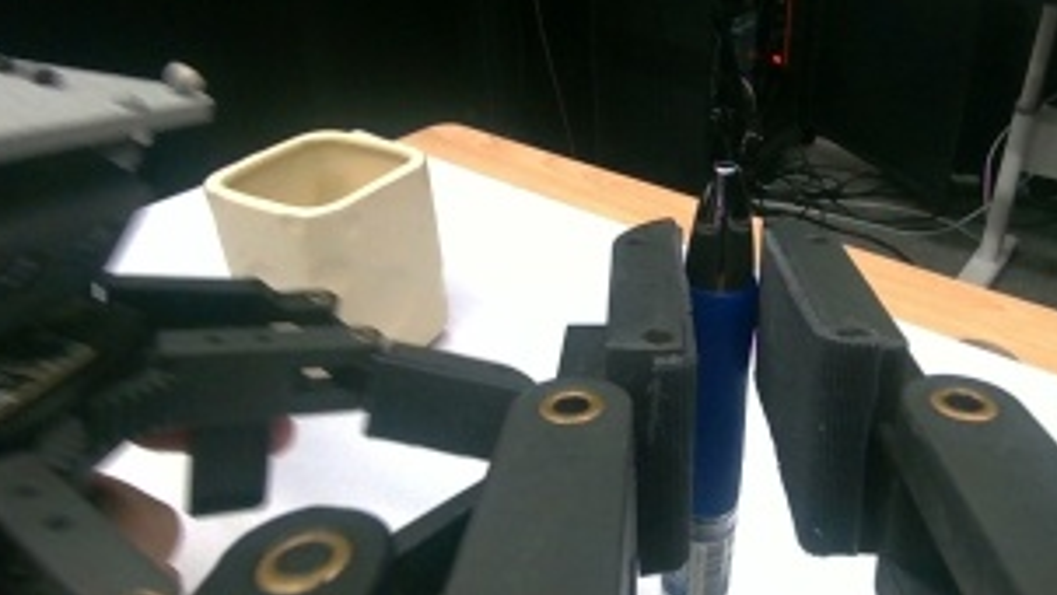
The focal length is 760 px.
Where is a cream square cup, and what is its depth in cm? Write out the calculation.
Pixel: (355, 236)
Opposite edges: (229, 258), (436, 228)
Size in the image = √((436 − 229)² + (258 − 228)²) = 209 px
Physical size ≈ 9.7 cm
Distance = focal length × physical size ÷ size in the image = 760 × 9.7 ÷ 209 = 35.3 cm
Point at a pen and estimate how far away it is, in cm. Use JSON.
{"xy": [722, 236], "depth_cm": 8.8}
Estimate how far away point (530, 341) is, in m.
0.423
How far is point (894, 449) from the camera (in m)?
0.068
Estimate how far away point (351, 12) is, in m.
1.170
